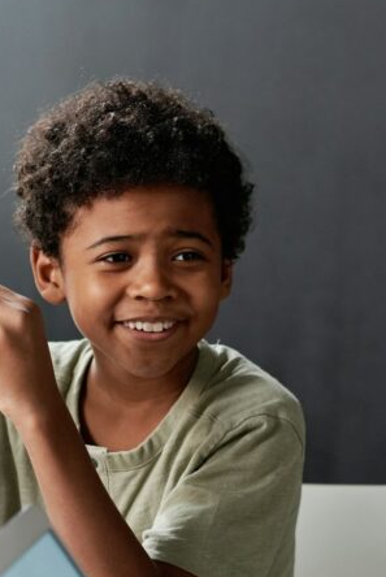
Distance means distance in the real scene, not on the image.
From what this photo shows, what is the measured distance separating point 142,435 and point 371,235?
105 cm

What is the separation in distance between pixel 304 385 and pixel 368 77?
587mm

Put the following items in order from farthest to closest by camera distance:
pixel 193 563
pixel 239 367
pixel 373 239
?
pixel 373 239, pixel 239 367, pixel 193 563

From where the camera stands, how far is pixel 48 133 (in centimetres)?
175

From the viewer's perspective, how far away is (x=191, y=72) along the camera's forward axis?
276cm

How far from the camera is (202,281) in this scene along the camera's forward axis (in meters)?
1.63

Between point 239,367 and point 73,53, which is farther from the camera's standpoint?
point 73,53

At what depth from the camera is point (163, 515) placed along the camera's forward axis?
1481 millimetres

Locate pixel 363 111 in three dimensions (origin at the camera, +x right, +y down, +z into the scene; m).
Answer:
(0.31, -0.33, 2.61)

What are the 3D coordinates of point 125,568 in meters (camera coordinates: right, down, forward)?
(-0.07, 0.28, 1.36)

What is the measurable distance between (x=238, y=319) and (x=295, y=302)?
0.13 meters

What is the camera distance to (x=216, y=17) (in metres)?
2.73

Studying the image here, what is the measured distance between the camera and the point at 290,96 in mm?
2673

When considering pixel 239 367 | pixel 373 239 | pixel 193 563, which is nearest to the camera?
pixel 193 563

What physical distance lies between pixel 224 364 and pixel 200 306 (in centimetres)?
12

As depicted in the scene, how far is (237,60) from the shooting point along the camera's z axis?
2.72 m

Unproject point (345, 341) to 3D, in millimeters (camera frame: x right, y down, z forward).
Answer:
(287, 100, 2639)

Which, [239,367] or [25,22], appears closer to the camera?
[239,367]

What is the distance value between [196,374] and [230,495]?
0.22 metres

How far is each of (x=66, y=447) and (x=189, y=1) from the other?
1.51 m

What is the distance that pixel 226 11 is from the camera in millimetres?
2717

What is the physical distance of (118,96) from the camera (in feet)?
5.76
